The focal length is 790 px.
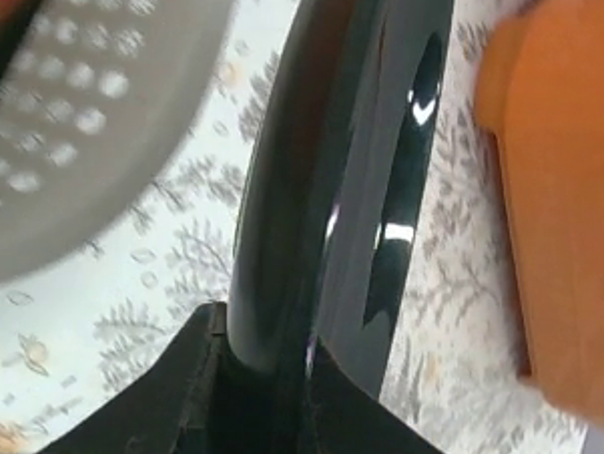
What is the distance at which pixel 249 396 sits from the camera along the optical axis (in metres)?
0.107

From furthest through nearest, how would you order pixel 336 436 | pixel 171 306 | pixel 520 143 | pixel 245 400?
pixel 520 143, pixel 171 306, pixel 245 400, pixel 336 436

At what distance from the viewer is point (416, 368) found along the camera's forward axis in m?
0.508

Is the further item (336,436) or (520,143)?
(520,143)

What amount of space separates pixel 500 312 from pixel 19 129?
0.463 meters

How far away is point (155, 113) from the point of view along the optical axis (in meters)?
0.193

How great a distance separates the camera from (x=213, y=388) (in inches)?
4.16

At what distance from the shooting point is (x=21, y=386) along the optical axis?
27.9 centimetres

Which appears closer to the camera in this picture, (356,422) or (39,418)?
(356,422)

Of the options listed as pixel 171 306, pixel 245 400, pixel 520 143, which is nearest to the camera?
pixel 245 400

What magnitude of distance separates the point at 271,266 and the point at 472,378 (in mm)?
500

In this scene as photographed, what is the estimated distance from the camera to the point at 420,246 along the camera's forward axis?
47.8 cm

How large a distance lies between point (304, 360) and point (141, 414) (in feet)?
0.085

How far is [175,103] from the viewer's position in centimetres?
19.4

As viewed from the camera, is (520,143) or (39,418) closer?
(39,418)

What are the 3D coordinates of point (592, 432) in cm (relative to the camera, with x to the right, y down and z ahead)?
(30.5, 21.6, 83.8)

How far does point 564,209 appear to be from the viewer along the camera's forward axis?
48.5cm

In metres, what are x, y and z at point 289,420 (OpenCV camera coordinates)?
(-0.002, 0.025, 0.101)

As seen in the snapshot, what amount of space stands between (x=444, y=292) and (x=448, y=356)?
5.2cm

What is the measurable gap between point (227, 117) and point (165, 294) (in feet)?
0.258

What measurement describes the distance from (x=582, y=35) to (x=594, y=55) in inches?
0.68

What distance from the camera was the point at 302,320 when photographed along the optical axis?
101 mm

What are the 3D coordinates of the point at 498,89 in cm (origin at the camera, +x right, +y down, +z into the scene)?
(11.8, -8.3, 48.0)
